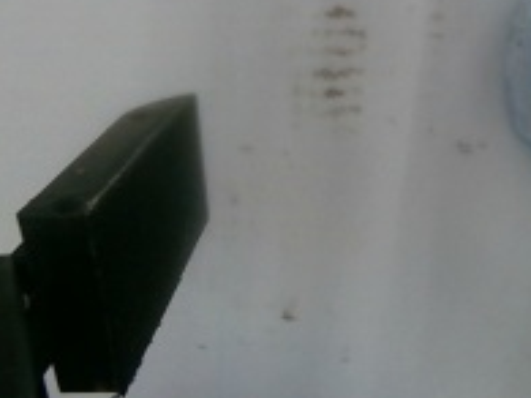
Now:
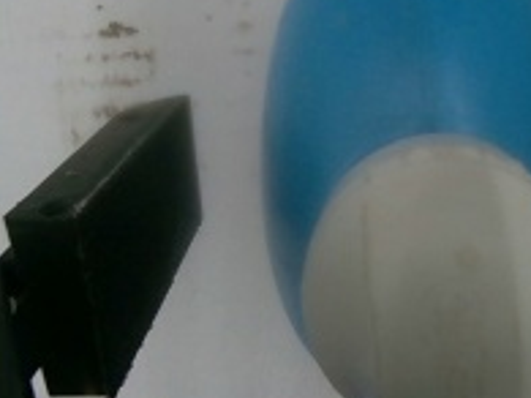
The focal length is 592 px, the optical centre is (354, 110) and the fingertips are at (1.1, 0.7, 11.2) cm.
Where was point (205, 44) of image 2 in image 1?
[406, 28]
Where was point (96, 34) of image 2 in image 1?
[323, 13]
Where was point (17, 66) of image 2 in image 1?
[259, 34]
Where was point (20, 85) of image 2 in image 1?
[259, 48]
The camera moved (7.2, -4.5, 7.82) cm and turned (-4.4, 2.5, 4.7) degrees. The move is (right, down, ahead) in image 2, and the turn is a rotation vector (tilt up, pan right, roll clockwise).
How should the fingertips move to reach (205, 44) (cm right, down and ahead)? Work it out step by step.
Match in image 1: (406, 28)
Lens distortion: small
Corrected for the turn = (406, 28) rotated by (4.4, -2.5, -4.7) degrees = (372, -22)
Disparity in x = 372 - 205 = 167 px
Pixels from centre = 372 - 354 = 18 px
Depth = (focal length * move right - pixels from centre * move ahead) / disparity = (592 * 7.2 - 18 * 7.82) / 167 = (4262.4 - 140.76) / 167 = 4121.64 / 167 = 24.7 cm
Right of the camera = (x - centre x) * depth / focal length = (205 - 354) * 24.7 / 592 = -6.2 cm
Down from the camera = (y - centre y) * depth / focal length = (44 - 110) * 24.7 / 592 = -2.8 cm
Offset = (right, down, depth) - fingertips = (-6.2, -2.8, 24.7) - (1.1, 0.7, 11.2) = (-7.3, -3.5, 13.5) cm
Between the fingers? no
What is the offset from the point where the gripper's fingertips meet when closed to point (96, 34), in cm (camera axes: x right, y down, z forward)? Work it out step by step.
Match in image 1: (323, 13)
Lens distortion: small
Corrected for the turn = (323, 13) rotated by (4.4, -2.5, -4.7) degrees = (286, -31)
Disparity in x = 286 - 96 = 190 px
Pixels from centre = 286 - 354 = -68 px
Depth = (focal length * move right - pixels from centre * move ahead) / disparity = (592 * 7.2 - (-68) * 7.82) / 190 = (4262.4 - (-531.76)) / 190 = 4794.16 / 190 = 25.2 cm
Right of the camera = (x - centre x) * depth / focal length = (96 - 354) * 25.2 / 592 = -11.0 cm
Down from the camera = (y - centre y) * depth / focal length = (34 - 110) * 25.2 / 592 = -3.2 cm
Offset = (right, down, depth) - fingertips = (-11.0, -3.2, 25.2) - (1.1, 0.7, 11.2) = (-12.1, -3.9, 14.0) cm
Between the fingers? no
